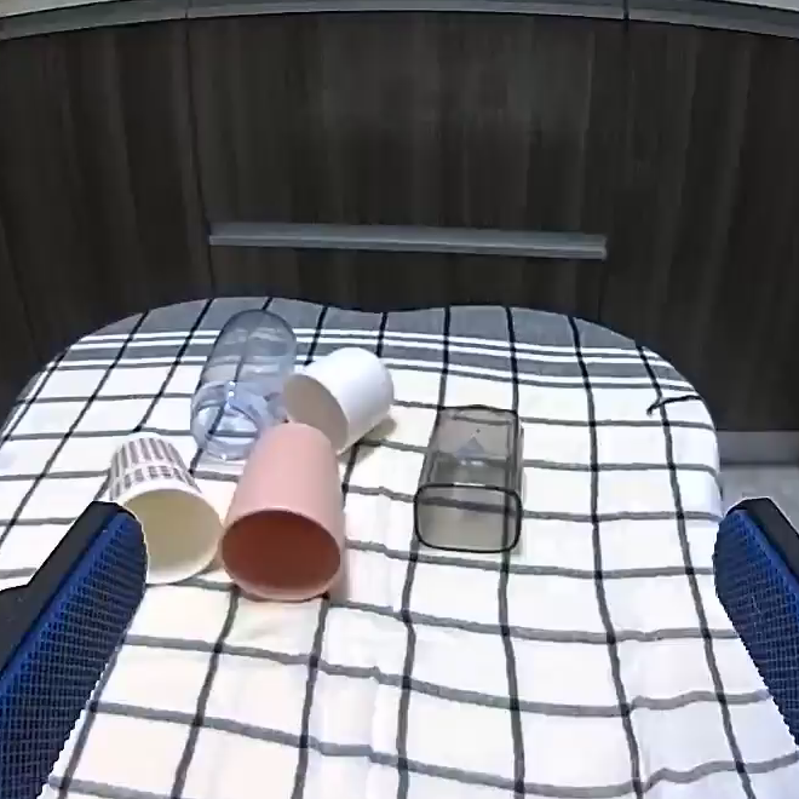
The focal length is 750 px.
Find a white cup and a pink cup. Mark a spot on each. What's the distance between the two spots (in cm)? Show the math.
White cup: pixel (340, 396), depth ≈ 52.4 cm
Pink cup: pixel (286, 505), depth ≈ 40.2 cm
Gap across the image ≈ 5.0 cm
Depth gap = 52.4 - 40.2 = 12.2 cm
Distance = sqrt(gap across the image^2 + depth gap^2) = sqrt(5.0^2 + 12.2^2) = 13.2 cm
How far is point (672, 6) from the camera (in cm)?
89.1
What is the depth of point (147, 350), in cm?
68.3
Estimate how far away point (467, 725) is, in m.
0.346
